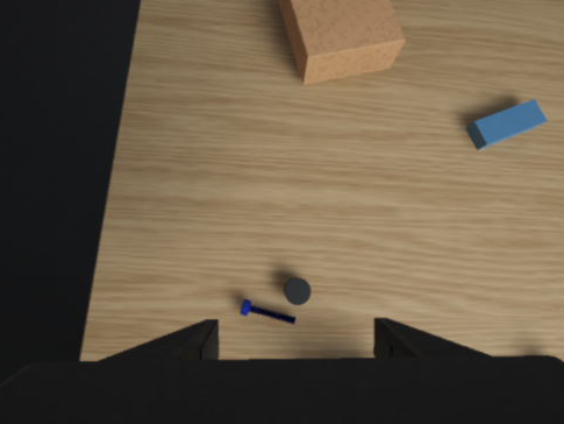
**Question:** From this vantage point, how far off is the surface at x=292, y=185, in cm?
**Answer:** 26.2

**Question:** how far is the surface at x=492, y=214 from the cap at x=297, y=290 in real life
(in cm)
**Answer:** 18.2

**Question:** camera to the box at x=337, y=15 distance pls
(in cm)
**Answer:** 25.2

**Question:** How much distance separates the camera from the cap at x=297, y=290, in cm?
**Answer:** 23.4

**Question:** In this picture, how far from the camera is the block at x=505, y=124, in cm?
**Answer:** 26.5

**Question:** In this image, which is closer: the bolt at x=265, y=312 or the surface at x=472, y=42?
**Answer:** bolt at x=265, y=312

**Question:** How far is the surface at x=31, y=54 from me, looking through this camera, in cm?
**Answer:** 111.6

